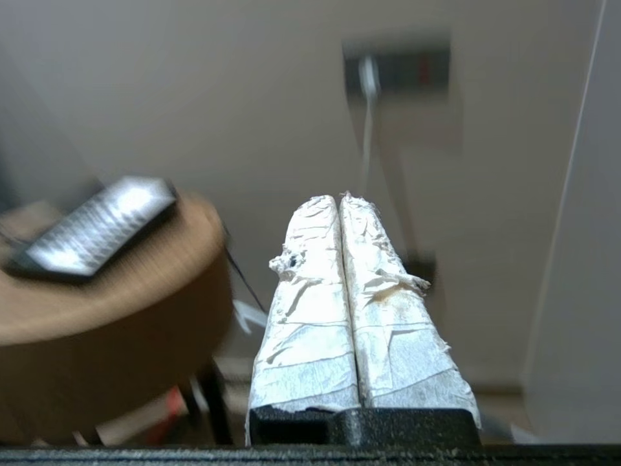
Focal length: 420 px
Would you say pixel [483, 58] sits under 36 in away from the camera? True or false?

true

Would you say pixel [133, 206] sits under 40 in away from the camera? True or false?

true

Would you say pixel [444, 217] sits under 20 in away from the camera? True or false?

false

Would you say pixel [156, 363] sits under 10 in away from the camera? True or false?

false

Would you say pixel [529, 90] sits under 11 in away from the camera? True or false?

false

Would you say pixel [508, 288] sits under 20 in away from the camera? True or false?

false

